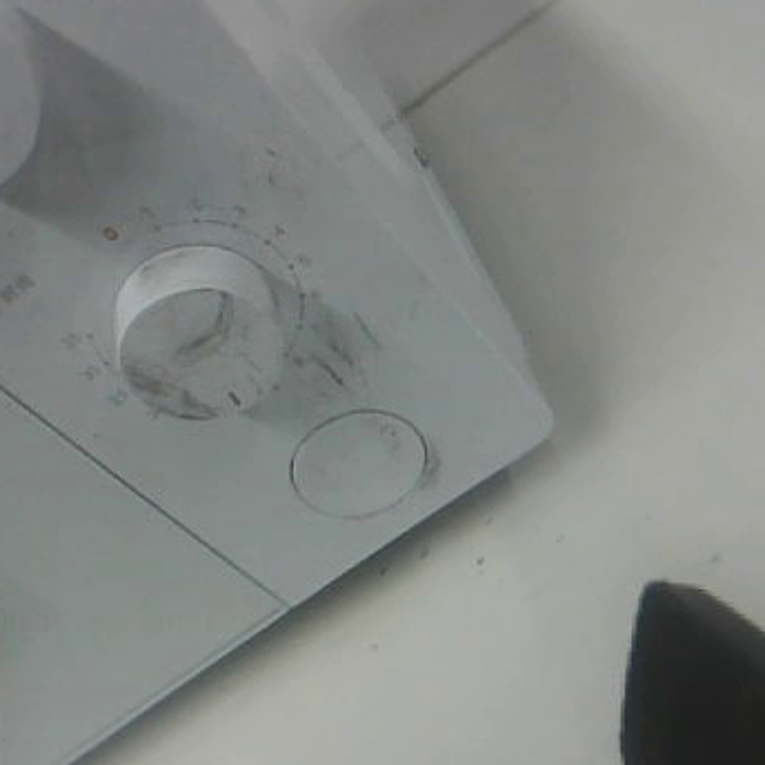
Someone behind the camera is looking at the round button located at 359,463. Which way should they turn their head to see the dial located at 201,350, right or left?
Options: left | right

left

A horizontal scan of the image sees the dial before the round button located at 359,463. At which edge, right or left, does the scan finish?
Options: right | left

right

